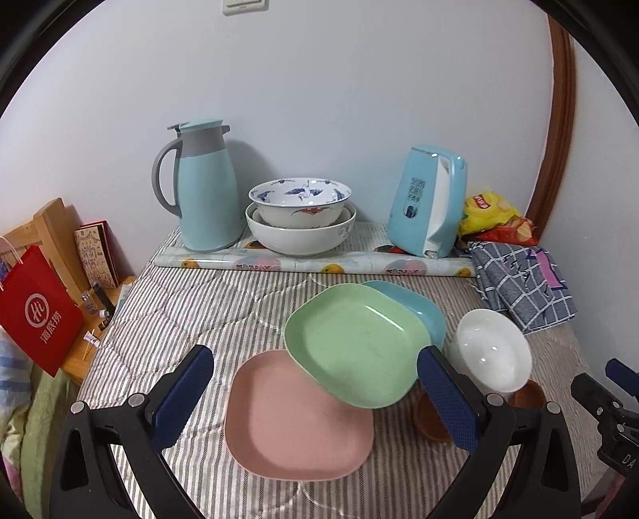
### Which one is more in the foreground, the worktop near (192,304) or the green plate near (356,343)?
Options: the green plate | the worktop
the green plate

### What's the z-distance of the spot at pixel (437,281) from the camera?
Options: 18.5cm | 4.0cm | 8.6cm | 39.9cm
39.9cm

### Please estimate how far the worktop near (192,304) lies from the green plate near (356,343).
Options: 12.0cm | 24.7cm
24.7cm

### From where this photo was taken, how far away is the spot at pixel (141,367)?
Options: 24.9cm | 42.3cm | 14.6cm
24.9cm

### Find the distance between the spot at pixel (404,191) and the camera.
Options: 79.8cm | 40.5cm | 157.1cm
40.5cm

### Tell me the distance from the viewpoint to the spot at pixel (240,75).
Options: 15.8cm | 34.0cm
34.0cm

